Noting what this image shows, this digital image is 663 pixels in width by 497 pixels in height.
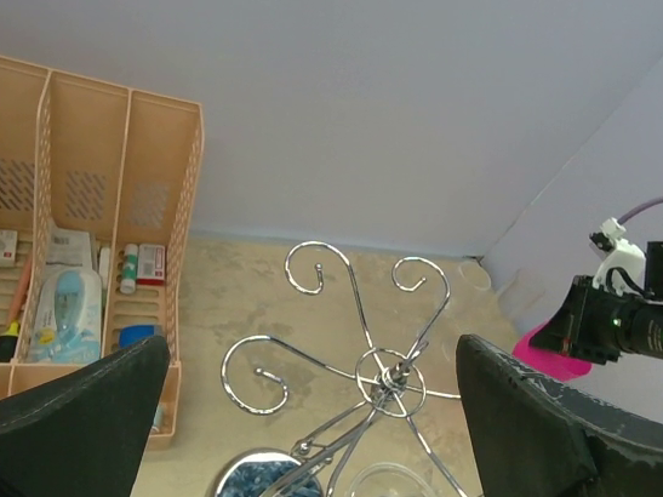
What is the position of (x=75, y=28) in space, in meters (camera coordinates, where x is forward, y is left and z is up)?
(0.560, 0.300, 0.258)

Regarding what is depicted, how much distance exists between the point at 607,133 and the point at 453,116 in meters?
0.332

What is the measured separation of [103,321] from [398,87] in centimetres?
53.7

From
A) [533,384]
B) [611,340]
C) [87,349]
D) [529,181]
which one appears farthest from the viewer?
[529,181]

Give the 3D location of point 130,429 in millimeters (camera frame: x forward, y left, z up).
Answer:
(118, 51, -46)

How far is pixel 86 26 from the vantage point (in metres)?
0.561

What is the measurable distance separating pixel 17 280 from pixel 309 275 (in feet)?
1.445

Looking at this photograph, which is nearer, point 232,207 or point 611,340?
point 611,340

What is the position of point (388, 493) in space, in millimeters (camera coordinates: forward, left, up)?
(266, -33, -142)

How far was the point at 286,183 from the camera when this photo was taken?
816mm

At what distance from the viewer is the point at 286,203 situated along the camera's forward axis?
0.847 metres

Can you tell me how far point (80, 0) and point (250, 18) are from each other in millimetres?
192

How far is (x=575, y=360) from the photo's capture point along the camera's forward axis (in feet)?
1.927

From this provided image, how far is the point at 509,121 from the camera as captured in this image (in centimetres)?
84.8

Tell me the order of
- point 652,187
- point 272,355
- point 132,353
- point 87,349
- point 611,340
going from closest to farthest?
point 132,353 → point 611,340 → point 87,349 → point 272,355 → point 652,187

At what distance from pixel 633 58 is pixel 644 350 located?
1.930ft

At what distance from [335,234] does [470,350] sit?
31.99 inches

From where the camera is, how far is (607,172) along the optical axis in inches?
34.87

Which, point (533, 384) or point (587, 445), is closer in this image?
point (587, 445)

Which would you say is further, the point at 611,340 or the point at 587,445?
the point at 611,340

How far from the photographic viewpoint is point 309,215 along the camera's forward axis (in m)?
0.885

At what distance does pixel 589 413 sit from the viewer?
8.2cm

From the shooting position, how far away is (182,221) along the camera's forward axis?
24.53 inches
